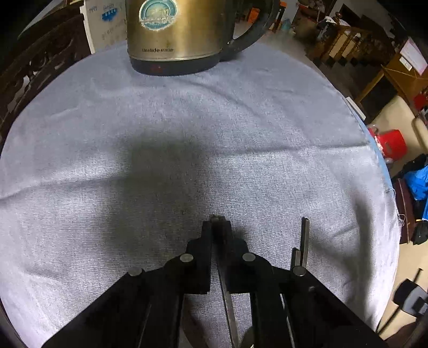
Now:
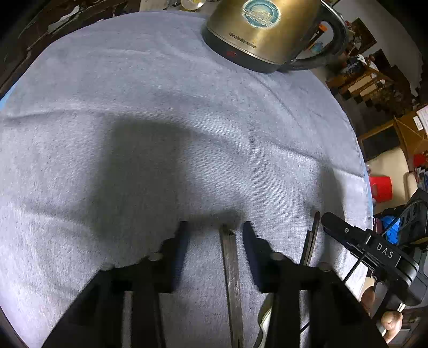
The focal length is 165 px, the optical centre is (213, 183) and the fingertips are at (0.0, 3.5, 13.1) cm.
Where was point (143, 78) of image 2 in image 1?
[75, 136]
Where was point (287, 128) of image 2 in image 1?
[238, 125]
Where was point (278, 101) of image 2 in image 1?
[220, 97]
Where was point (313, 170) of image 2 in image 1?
[288, 165]
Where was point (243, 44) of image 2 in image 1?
[159, 53]
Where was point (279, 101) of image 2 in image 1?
[223, 96]
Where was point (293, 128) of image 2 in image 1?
[246, 122]
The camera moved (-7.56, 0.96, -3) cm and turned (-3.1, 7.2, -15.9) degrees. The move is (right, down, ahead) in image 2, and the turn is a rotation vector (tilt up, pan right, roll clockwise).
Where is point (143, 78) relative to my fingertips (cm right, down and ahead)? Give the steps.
In image 1: (75, 136)
Lens distortion: too large to triangulate
Depth ≈ 13.6 cm
Right of the camera ≈ -7.4 cm
Down from the camera ≈ -11.1 cm
Offset = (right, down, depth) - fingertips = (-7.4, -11.1, 13.6) - (0.0, 3.5, 13.1) = (-7.4, -14.6, 0.5) cm
Between the fingers? no
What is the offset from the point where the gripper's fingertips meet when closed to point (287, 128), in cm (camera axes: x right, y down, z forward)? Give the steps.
In image 1: (238, 125)
Lens distortion: too large to triangulate
Depth ≈ 19.2 cm
Right of the camera ≈ 9.7 cm
Down from the camera ≈ -7.2 cm
Offset = (right, down, depth) - fingertips = (9.7, -7.2, 19.2) - (0.0, 3.5, 13.1) = (9.7, -10.7, 6.1) cm
Between the fingers? no
